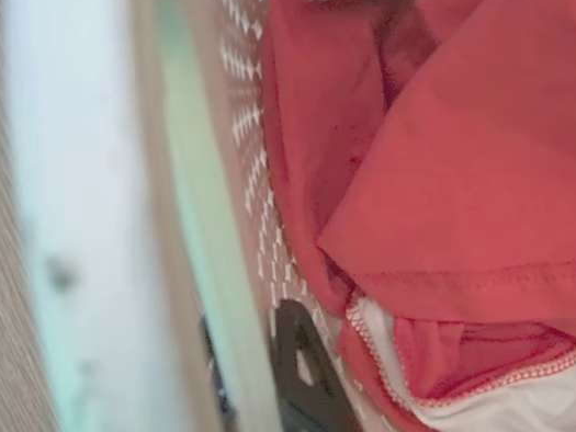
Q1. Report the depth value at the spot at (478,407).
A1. Looks like 16.1 centimeters.

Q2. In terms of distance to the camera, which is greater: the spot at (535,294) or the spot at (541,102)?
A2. I think the spot at (535,294).

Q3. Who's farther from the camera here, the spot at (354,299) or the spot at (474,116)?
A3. The farther one is the spot at (354,299).

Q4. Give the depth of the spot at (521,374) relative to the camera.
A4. About 16.1 centimeters.

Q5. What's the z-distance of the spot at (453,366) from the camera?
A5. Roughly 16.2 centimeters from the viewpoint.

